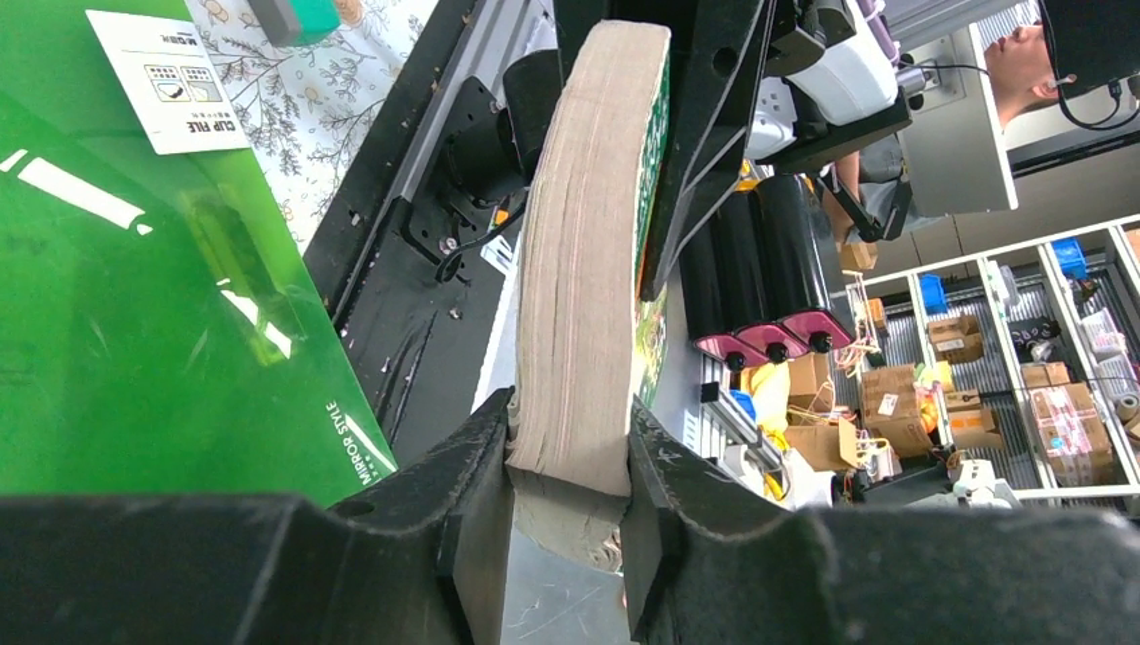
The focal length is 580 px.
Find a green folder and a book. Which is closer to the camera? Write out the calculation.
Green folder: pixel (179, 389), depth ~ 27.4 cm
Book: pixel (592, 332), depth ~ 12.4 cm
Compare the depths: 12.4 < 27.4
Closer: book
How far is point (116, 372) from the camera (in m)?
0.26
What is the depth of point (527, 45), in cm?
64.2
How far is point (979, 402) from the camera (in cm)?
337.7
